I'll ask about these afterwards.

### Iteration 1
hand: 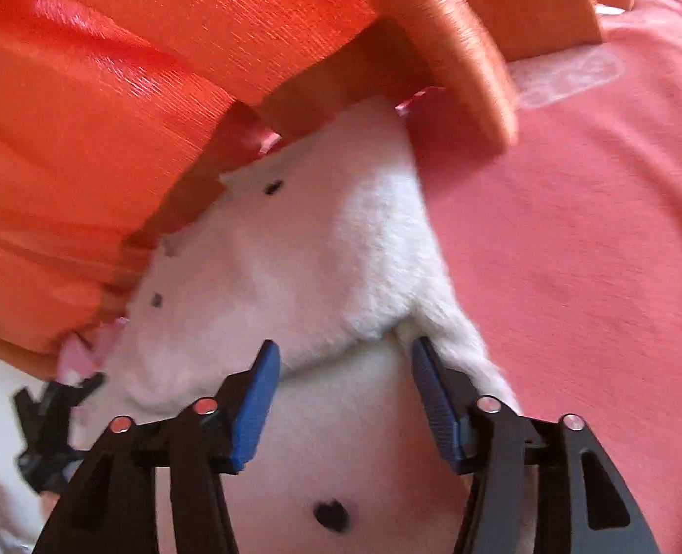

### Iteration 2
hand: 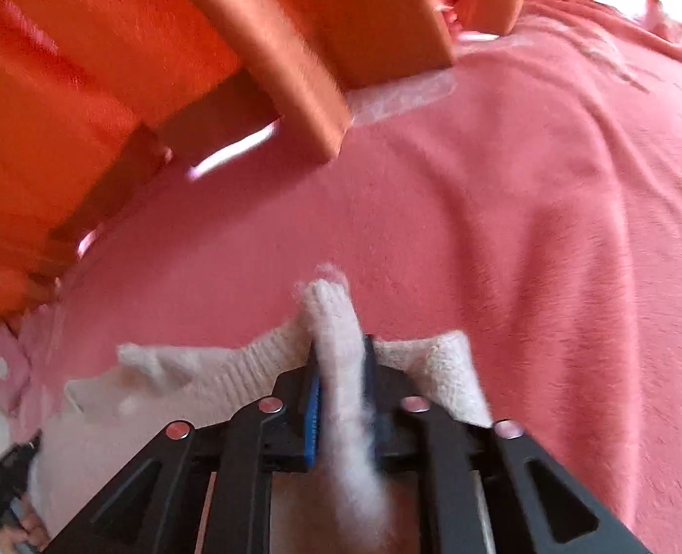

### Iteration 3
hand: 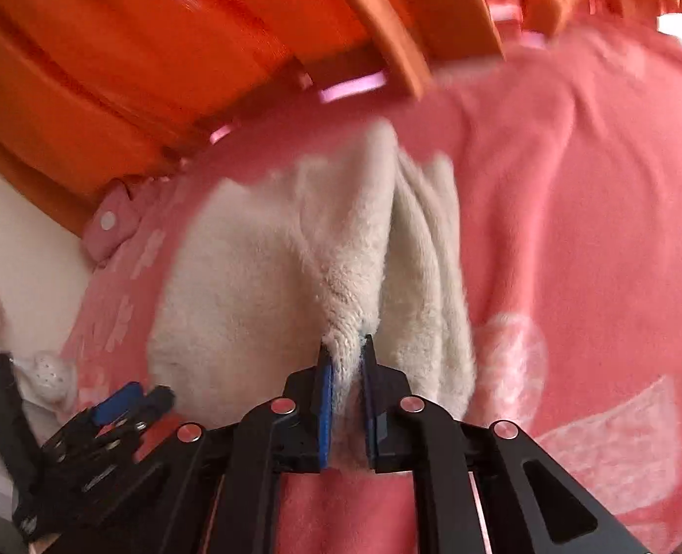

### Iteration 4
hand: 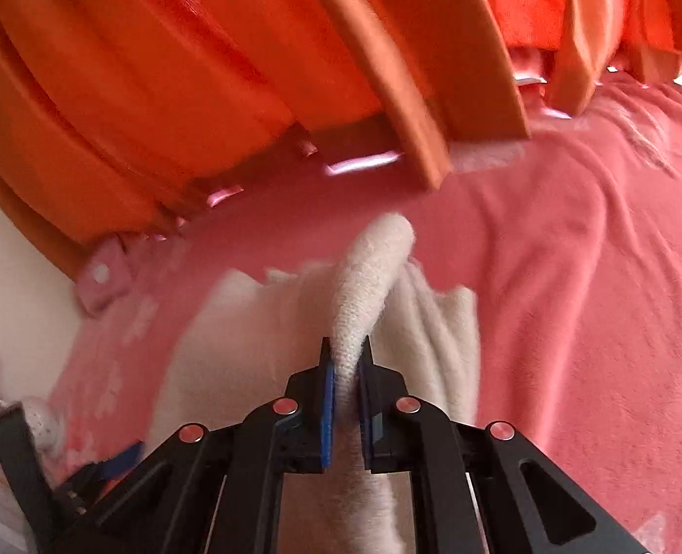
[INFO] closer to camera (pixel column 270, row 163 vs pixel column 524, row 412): pixel column 524, row 412
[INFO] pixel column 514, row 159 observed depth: 10.8 inches
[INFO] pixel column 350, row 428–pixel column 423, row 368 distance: 2.2 inches
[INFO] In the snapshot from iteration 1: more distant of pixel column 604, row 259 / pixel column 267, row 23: pixel column 267, row 23
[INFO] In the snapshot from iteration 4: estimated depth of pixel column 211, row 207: 21.6 inches
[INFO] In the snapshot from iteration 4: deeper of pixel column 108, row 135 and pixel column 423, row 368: pixel column 108, row 135
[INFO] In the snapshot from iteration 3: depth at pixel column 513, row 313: 6.3 inches
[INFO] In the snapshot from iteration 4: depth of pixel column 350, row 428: 4.1 inches
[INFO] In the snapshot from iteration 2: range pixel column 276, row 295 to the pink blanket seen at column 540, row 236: 5.3 inches
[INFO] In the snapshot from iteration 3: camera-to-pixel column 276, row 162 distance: 15.8 inches
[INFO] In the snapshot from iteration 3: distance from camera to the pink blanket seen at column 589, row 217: 6.3 inches
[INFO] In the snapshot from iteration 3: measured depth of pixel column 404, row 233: 6.4 inches
